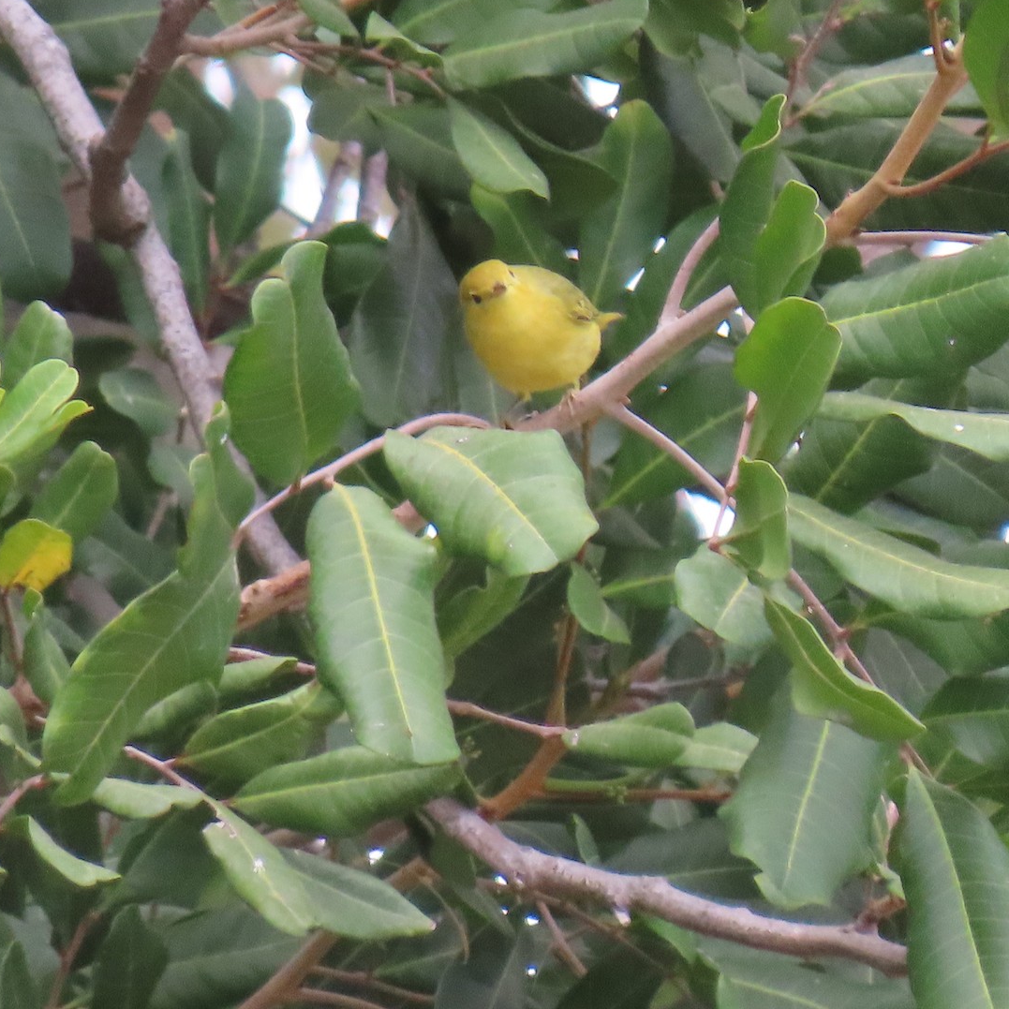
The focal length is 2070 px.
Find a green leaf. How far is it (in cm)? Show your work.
Location: (150, 648)
Opposite edges: (59, 796), (238, 473)
Span in pixels = √((238 - 59)² + (796 - 473)²) = 369 px
Physical span ≈ 16.4 cm
Depth = focal length · physical span / span in pixels = 2070 · 16.4 / 369 = 92.0 cm
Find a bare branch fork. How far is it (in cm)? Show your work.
Location: (659, 897)
Opposite edges: (429, 812), (904, 971)
Span in pixels = √((904 - 429)² + (971 - 812)²) = 501 px
Physical span ≈ 24.0 cm
Depth = focal length · physical span / span in pixels = 2070 · 24.0 / 501 = 99.2 cm
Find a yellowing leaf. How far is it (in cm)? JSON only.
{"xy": [30, 556], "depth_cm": 108.0}
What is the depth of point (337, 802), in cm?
103.4
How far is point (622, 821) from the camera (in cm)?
128.8
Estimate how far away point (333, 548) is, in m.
0.94
